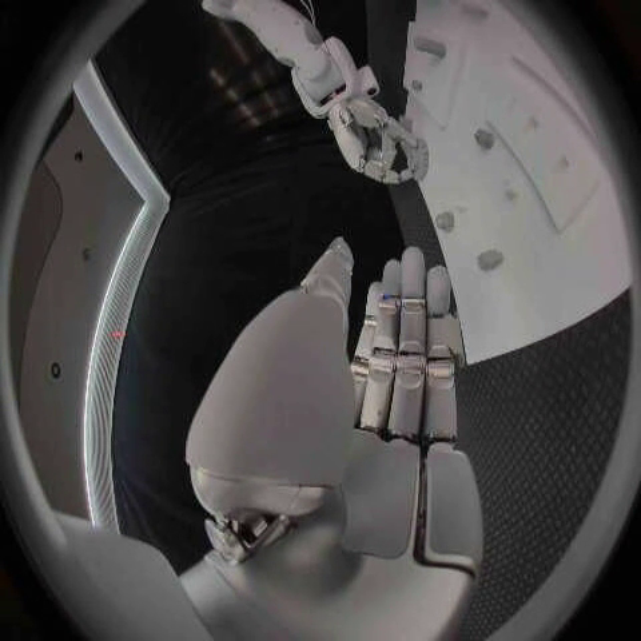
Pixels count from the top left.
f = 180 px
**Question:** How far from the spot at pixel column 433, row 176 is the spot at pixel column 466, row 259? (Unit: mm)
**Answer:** 131 millimetres

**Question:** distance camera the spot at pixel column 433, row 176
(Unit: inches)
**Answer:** 9.1 inches

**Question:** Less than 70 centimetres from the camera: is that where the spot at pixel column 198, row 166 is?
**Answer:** Nope

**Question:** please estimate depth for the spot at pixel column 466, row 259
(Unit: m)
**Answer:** 0.187 metres

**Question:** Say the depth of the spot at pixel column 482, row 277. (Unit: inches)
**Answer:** 6.4 inches

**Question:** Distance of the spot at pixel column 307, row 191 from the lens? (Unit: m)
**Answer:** 0.929 metres

